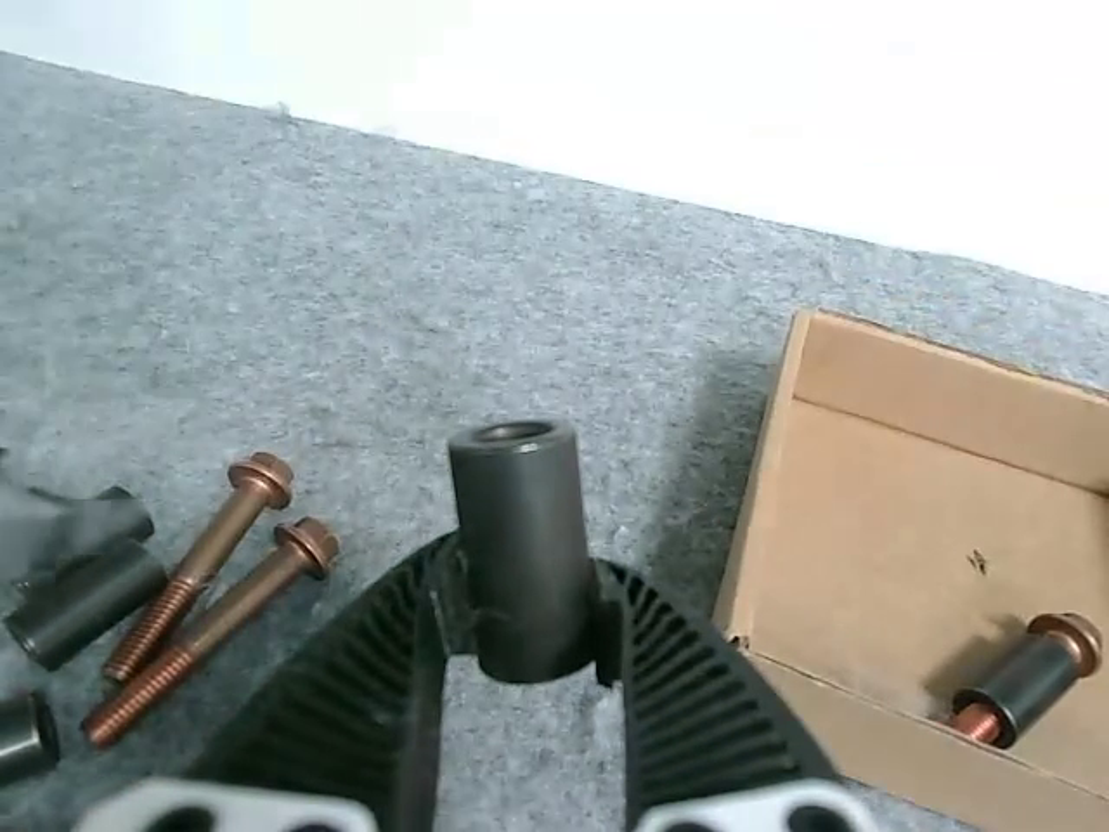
Input: Tell me how wide the sleeve located at column 515, row 522 is.
Output: 1.7 cm
Input: How far is the sleeve located at column 515, row 522 from where the picture was taken?
Output: 10.3 cm
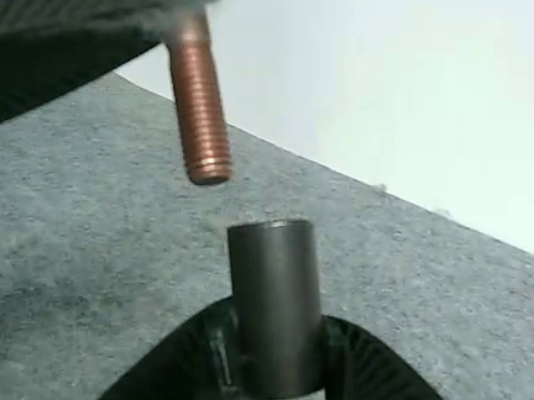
Input: How far is the sleeve located at column 273, row 282 from where the picture was taken?
Output: 12.4 cm
